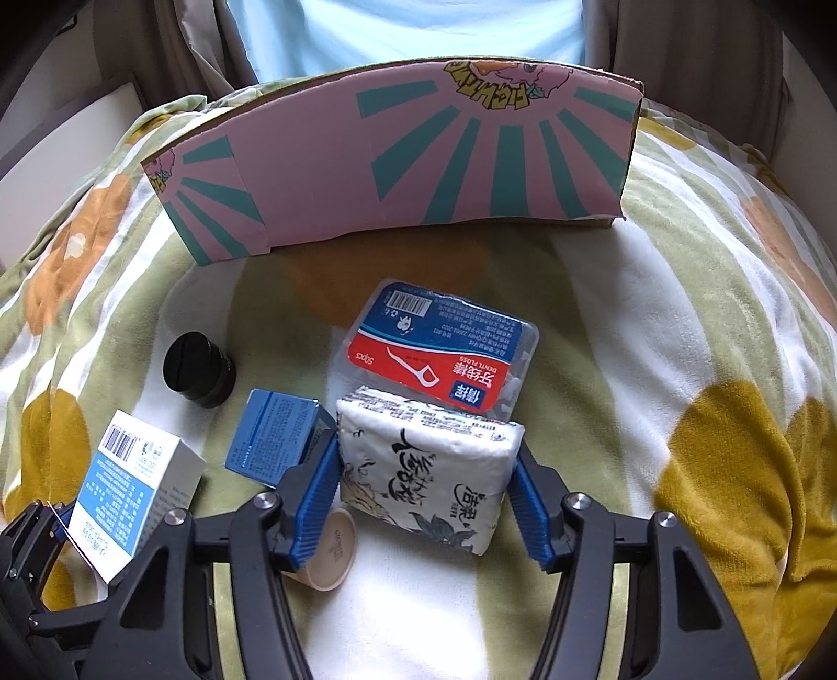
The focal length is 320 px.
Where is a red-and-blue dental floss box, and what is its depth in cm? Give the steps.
Position in the image: (445, 346)
Edges: (349, 330), (525, 377)
Size in the image = sqrt((525 - 349)^2 + (377 - 330)^2) = 182 px
Real size: about 7.3 cm
Depth = focal length * real size / size in the image = 320 * 7.3 / 182 = 12.8 cm
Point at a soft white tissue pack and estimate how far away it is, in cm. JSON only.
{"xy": [445, 502], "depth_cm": 9.5}
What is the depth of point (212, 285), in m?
0.172
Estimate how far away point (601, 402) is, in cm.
12.1
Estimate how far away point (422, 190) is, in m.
0.147
